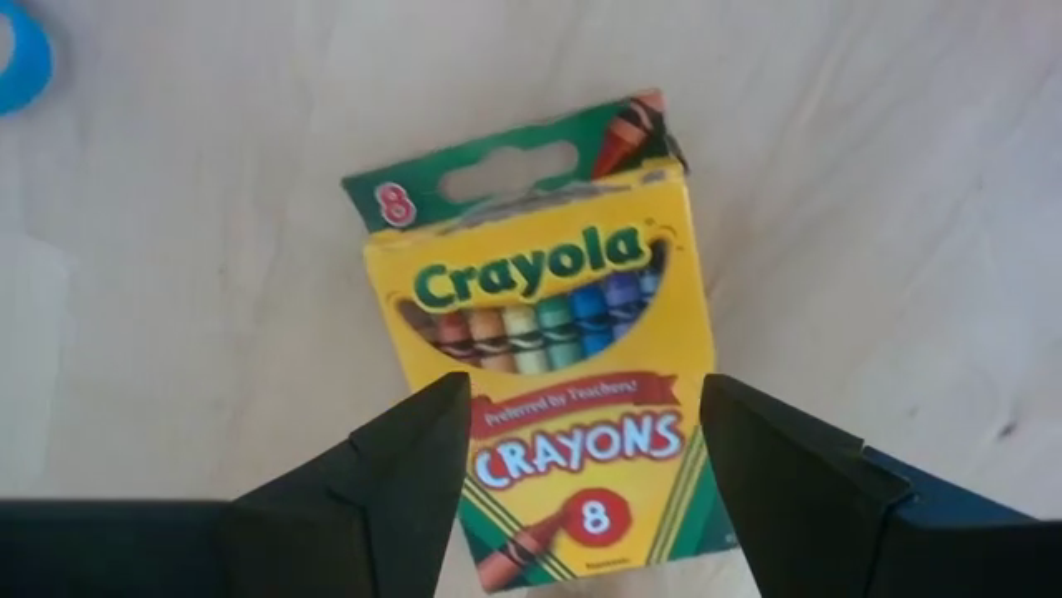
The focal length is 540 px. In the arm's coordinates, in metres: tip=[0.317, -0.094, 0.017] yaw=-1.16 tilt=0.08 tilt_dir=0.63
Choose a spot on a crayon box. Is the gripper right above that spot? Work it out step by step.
Crayon box: at (548, 348)
Going straight down, the gripper lands at: (585, 395)
Offset right in the picture ≈ -0.008 m
Offset up in the picture ≈ 0.010 m
Picture right, in the arm's axes = (cos(yaw), sin(yaw)) = (cos(-1.16), sin(-1.16)) = (0.399, -0.917)
Picture up, in the arm's axes = (-sin(yaw), cos(yaw)) = (0.917, 0.399)
Move = offset right × picture right + offset up × picture up = -0.008 × (0.399, -0.917) + 0.010 × (0.917, 0.399) = (0.006, 0.011) m
Goal = tip + move = (0.317, -0.094) + (0.006, 0.011) = (0.323, -0.083) m
Distance to move = √(0.006² + 0.011²) = 0.013 m
Lined up (within 0.02 m)? 0.013 < 0.02, so yes
